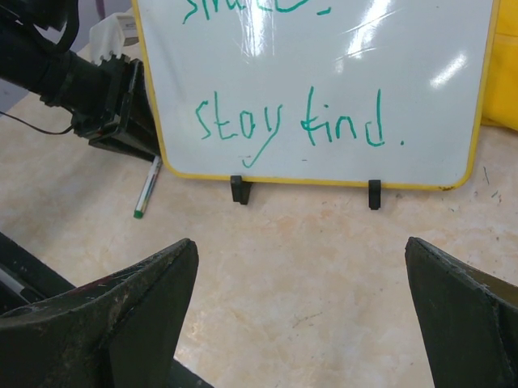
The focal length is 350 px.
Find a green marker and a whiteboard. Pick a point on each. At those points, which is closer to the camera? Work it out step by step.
Green marker: pixel (142, 202), depth ≈ 44.1 cm
Whiteboard: pixel (319, 92), depth ≈ 35.4 cm
Comparison: 35.4 < 44.1
Closer to the camera: whiteboard
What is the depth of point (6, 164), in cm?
52.0
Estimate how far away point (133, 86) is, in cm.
40.5
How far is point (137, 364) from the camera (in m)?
0.096
